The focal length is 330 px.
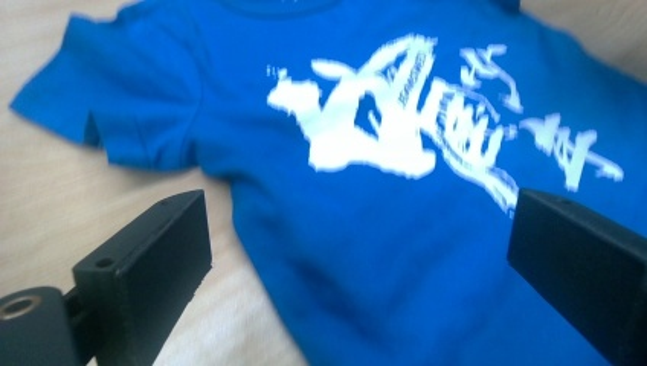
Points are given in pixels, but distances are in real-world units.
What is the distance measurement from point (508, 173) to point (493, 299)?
0.08 metres

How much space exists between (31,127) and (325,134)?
6.69 inches

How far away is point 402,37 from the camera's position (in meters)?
0.27

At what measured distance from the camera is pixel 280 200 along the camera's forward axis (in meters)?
0.17

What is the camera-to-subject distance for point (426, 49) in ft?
0.85

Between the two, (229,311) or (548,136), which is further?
(548,136)

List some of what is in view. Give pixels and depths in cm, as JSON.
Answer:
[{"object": "blue T-shirt", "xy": [382, 189], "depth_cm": 18.5}]

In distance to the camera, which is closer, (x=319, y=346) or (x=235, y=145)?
(x=319, y=346)

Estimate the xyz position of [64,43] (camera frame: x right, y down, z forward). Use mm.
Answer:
(-158, -86, 201)

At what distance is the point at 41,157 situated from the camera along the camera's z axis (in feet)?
0.59

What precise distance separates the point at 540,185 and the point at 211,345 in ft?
0.65

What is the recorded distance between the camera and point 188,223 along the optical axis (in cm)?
7.8

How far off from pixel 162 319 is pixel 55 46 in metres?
0.25

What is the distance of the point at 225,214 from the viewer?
0.560ft

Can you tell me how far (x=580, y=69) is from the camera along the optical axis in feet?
0.89

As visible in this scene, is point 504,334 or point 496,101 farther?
point 496,101

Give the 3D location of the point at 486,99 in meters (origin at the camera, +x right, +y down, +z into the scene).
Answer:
(0.116, -0.060, 0.235)

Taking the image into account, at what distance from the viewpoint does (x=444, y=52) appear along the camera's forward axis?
26.0 cm
